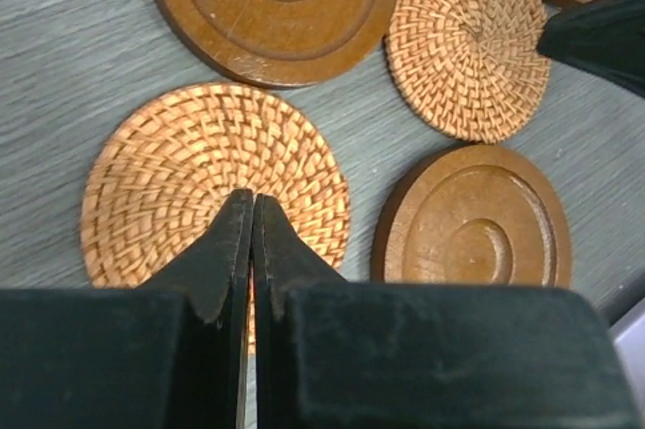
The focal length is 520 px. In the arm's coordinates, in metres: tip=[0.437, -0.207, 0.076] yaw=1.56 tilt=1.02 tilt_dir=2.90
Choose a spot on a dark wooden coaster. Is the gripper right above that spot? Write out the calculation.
Dark wooden coaster: at (475, 216)
Going straight down, the gripper lands at: (204, 198)
Offset right in the picture ≈ 0.128 m
Offset up in the picture ≈ -0.008 m
Picture right, in the arm's axes = (cos(yaw), sin(yaw)) = (cos(1.56), sin(1.56)) = (0.011, 1.000)
Picture up, in the arm's axes = (-sin(yaw), cos(yaw)) = (-1.000, 0.011)
Move = offset right × picture right + offset up × picture up = 0.128 × (0.011, 1.000) + (-0.008) × (-1.000, 0.011) = (0.009, 0.128) m
Target = tip + move = (0.437, -0.207) + (0.009, 0.128) = (0.446, -0.079) m
Distance to move = √(0.009² + 0.128²) = 0.128 m
Lined up (within 0.02 m)? 0.128 ≥ 0.02, so no
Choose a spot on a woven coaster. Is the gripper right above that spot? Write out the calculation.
Woven coaster: at (468, 69)
Going straight down, the gripper lands at: (204, 198)
Offset right in the picture ≈ 0.125 m
Offset up in the picture ≈ 0.060 m
Picture right, in the arm's axes = (cos(yaw), sin(yaw)) = (cos(1.56), sin(1.56)) = (0.011, 1.000)
Picture up, in the arm's axes = (-sin(yaw), cos(yaw)) = (-1.000, 0.011)
Move = offset right × picture right + offset up × picture up = 0.125 × (0.011, 1.000) + 0.060 × (-1.000, 0.011) = (-0.059, 0.126) m
Target = tip + move = (0.437, -0.207) + (-0.059, 0.126) = (0.378, -0.081) m
Distance to move = √((-0.059)² + 0.126²) = 0.139 m
Lined up (within 0.02 m)? 0.139 ≥ 0.02, so no
